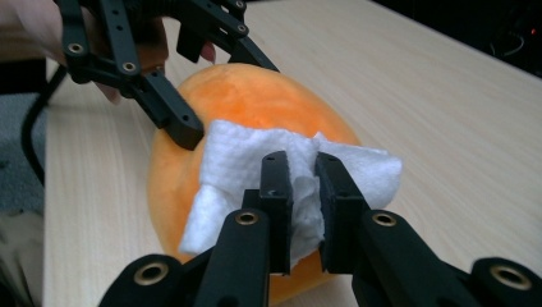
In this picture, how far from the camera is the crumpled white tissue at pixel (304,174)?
93 mm
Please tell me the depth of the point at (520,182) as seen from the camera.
253 mm
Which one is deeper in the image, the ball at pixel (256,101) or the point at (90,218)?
the point at (90,218)
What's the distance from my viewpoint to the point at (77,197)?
217 mm
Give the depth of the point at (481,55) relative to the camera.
440 mm
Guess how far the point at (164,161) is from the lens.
130 mm
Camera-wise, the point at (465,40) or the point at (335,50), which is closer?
the point at (335,50)
